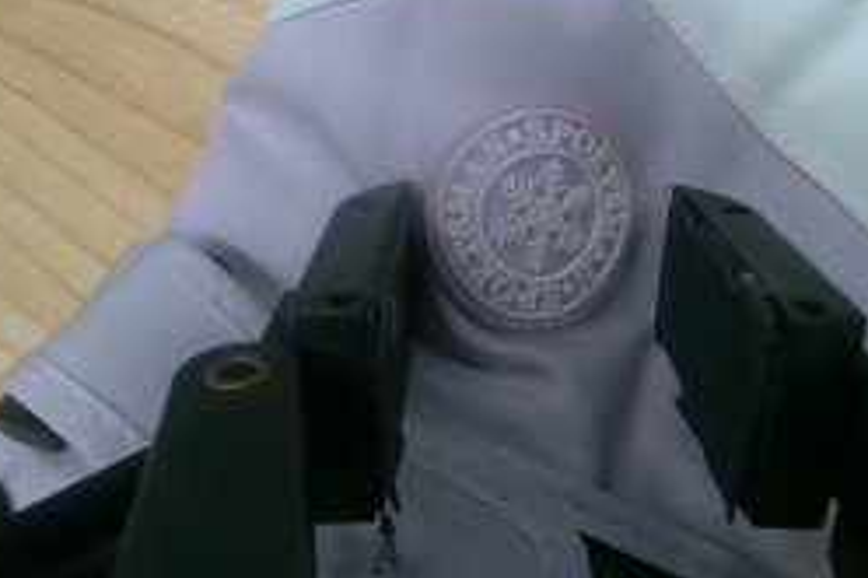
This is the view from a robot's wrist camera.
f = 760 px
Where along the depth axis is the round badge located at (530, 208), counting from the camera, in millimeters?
Around 96 millimeters.
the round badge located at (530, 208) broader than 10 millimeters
Yes.
